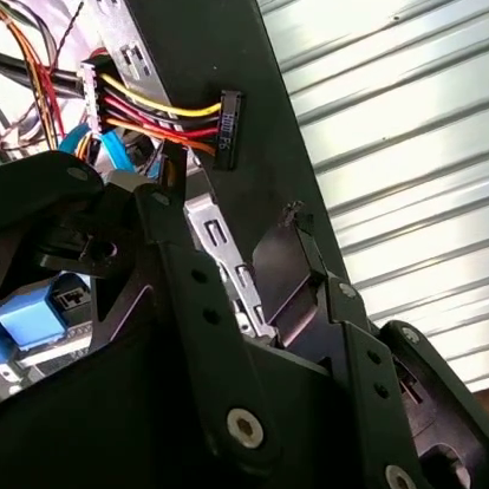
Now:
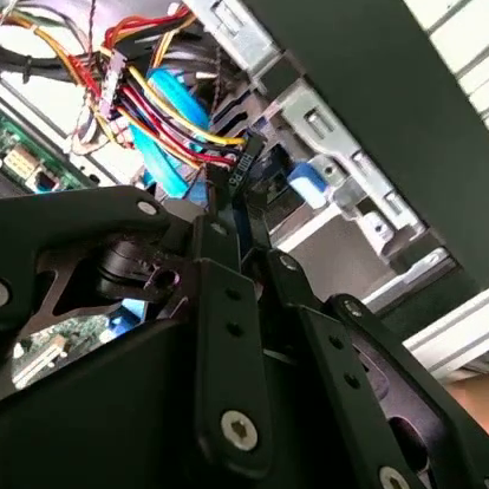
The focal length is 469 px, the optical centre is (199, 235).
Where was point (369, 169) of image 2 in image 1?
[247, 277]
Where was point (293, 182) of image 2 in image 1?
hidden
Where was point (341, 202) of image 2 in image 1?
hidden
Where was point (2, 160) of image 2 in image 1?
out of view
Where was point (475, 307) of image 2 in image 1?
hidden
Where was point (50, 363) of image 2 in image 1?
out of view
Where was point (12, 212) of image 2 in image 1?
on the gripper
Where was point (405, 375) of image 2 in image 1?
on the gripper
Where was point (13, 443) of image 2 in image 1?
on the gripper
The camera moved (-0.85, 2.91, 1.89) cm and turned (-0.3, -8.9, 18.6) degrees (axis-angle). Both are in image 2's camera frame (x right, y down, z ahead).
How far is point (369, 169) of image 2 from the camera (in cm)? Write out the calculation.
Same point in image 1: (247, 277)
Lens distortion: small
Corrected for the turn = (247, 277) rotated by (0.3, 8.9, -18.6) degrees = (332, 246)
Disparity in y = 246 - 169 = 77 px
Pixels from centre = 246 - 235 = 11 px
Depth = (focal length * move down - pixels from centre * move ahead) / disparity = (469 * 2.91 - 11 * 1.89) / 77 = (1364.79 - 20.79) / 77 = 1344 / 77 = 17.5 cm
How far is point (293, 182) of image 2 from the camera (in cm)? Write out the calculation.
Same point in image 1: hidden, so can't triangulate
Depth ≈ 18.2 cm
